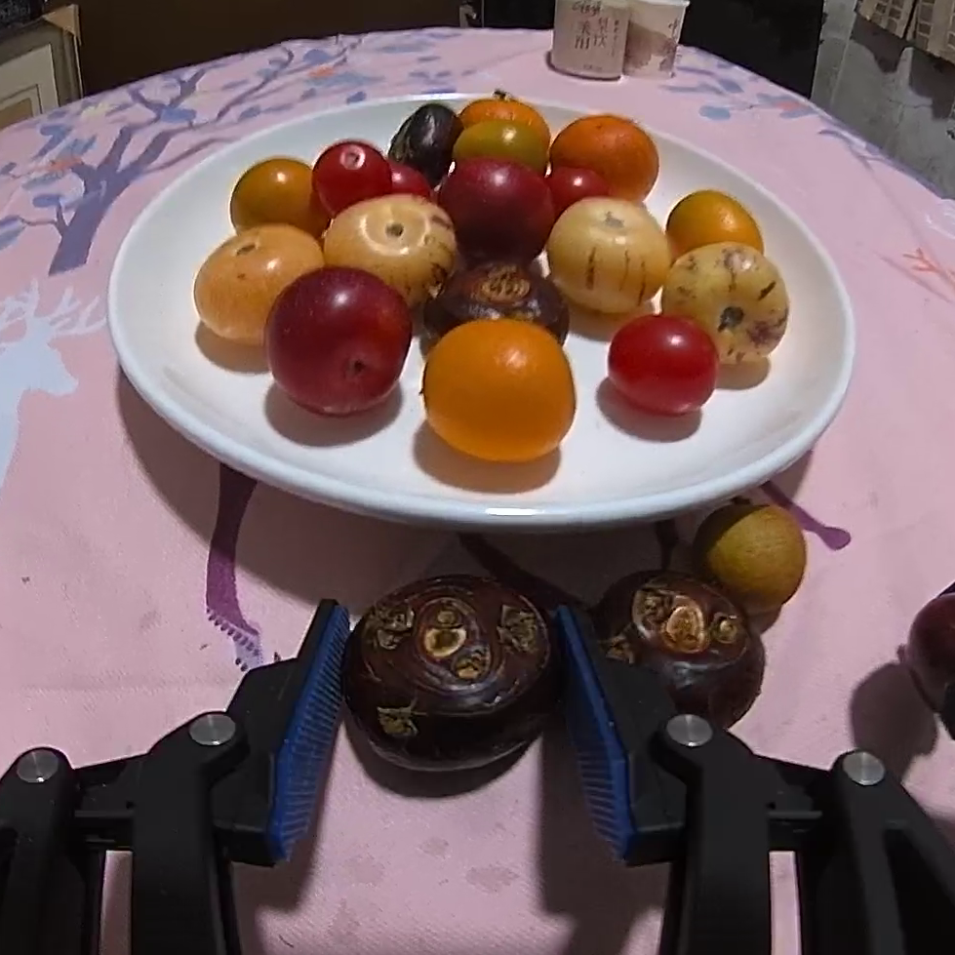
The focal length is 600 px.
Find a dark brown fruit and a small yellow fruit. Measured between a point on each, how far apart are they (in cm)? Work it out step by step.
Dark brown fruit: at (449, 664), depth ≈ 10.1 cm
Small yellow fruit: at (747, 546), depth ≈ 12.5 cm
Gap across the image ≈ 7.1 cm
Depth gap = 12.5 − 10.1 = 2.4 cm
Distance = √(gap across the image² + depth gap²) = √(7.1² + 2.4²) = 7.5 cm
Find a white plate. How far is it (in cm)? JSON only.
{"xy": [622, 466], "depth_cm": 15.6}
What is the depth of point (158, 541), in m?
0.145
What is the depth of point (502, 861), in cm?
10.2
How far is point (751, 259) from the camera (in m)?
0.155
